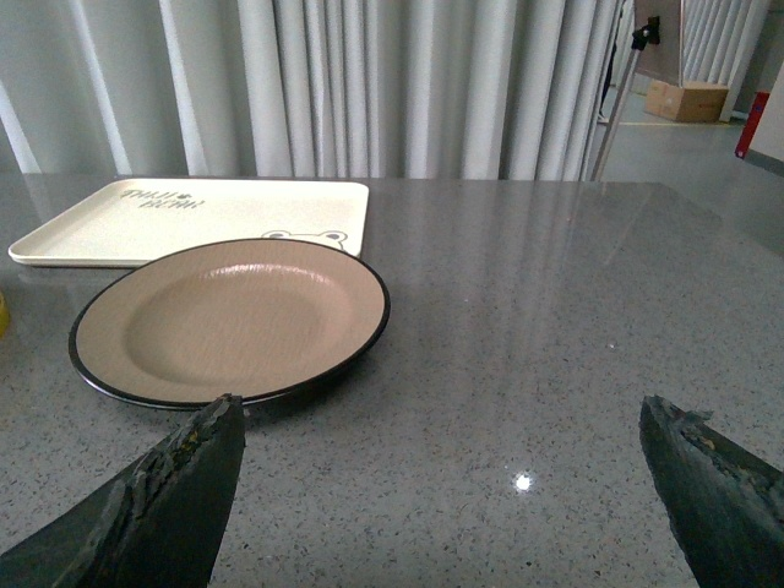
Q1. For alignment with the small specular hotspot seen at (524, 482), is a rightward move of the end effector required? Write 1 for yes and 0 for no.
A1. 1

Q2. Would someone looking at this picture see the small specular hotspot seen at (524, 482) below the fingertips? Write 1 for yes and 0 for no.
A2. 1

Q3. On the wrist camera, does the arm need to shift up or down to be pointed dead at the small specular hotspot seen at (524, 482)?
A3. Down

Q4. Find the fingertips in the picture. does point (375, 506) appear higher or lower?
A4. Lower

